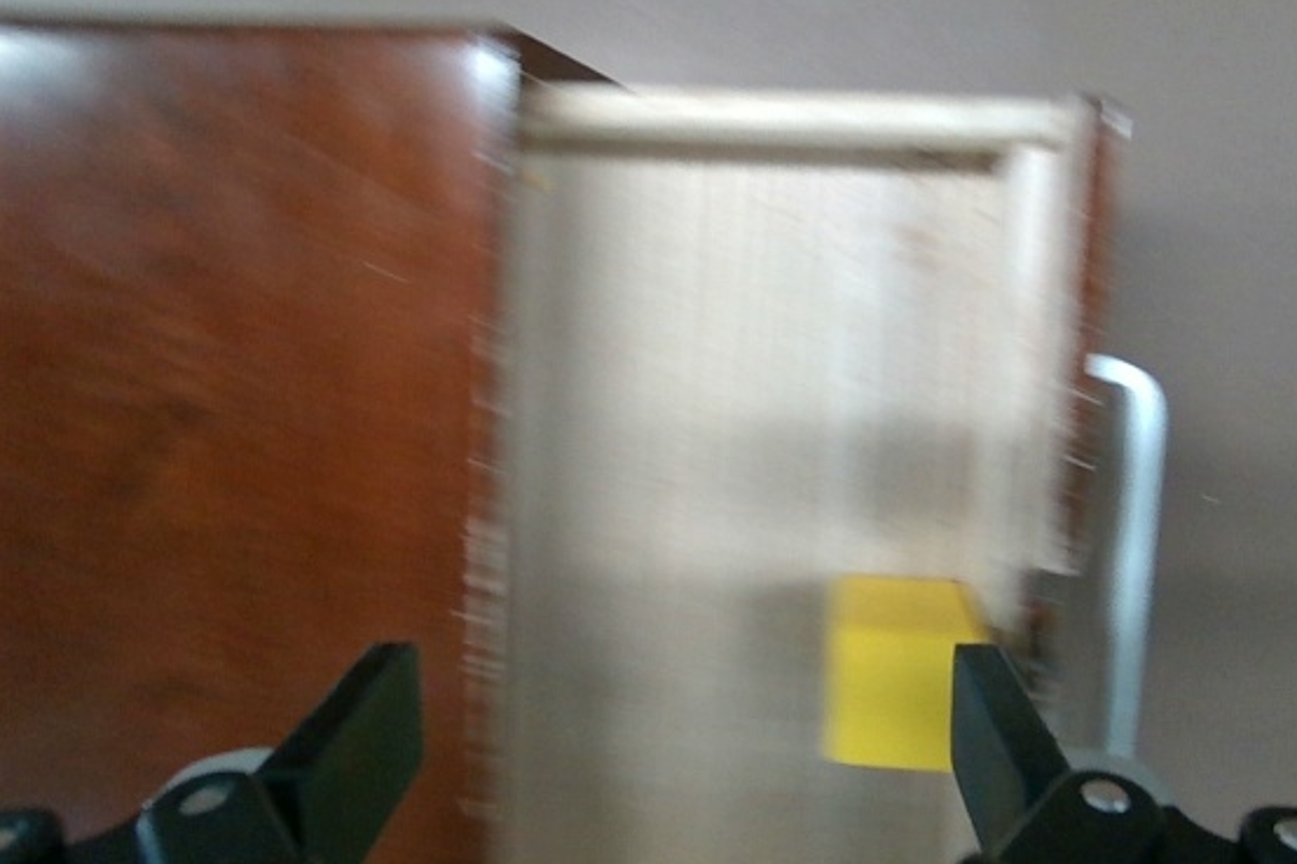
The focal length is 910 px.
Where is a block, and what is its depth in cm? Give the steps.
Pixel: (895, 668)
Opposite edges: (898, 770), (911, 578)
Apparent size = √((911 - 898)² + (770 - 578)²) = 192 px
Real size ≈ 6.6 cm
Distance from the camera = focal length · real size / apparent size = 910 · 6.6 / 192 = 31.3 cm
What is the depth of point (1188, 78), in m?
0.412
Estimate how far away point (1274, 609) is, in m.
0.430
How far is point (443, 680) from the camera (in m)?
0.271
